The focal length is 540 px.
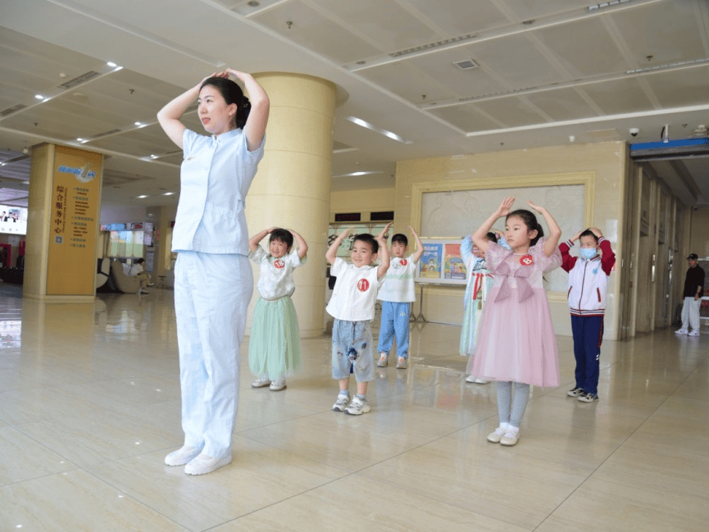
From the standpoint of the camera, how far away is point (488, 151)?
1197 cm

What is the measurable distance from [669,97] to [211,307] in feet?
27.4

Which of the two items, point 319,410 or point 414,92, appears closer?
point 319,410

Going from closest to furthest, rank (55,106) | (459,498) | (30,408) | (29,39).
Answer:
(459,498) → (30,408) → (29,39) → (55,106)

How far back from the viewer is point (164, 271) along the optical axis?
24146 mm

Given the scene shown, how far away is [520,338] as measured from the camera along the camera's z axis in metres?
3.16

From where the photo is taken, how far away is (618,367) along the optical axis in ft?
21.6

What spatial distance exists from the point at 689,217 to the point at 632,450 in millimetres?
17401

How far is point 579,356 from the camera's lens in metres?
4.53

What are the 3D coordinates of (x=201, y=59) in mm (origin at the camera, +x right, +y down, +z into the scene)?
(-2103, -2836, 7474)

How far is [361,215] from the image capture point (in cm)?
1862

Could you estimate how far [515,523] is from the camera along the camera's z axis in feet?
6.70

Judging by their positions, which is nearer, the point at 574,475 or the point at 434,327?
the point at 574,475

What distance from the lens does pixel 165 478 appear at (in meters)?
2.31

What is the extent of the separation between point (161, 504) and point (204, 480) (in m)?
0.27

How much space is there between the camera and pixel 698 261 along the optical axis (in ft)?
57.3

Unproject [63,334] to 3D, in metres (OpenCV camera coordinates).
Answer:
(-3.59, 0.85, 6.75)

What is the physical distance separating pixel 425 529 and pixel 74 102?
34.0 ft

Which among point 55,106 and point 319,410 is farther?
point 55,106

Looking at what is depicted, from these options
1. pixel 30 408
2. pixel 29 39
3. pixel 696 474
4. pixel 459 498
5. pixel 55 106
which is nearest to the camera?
pixel 459 498

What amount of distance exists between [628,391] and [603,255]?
1455 millimetres

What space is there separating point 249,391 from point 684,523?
2.91 metres

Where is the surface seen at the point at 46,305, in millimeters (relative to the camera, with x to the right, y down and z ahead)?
(-6411, 819, 11383)
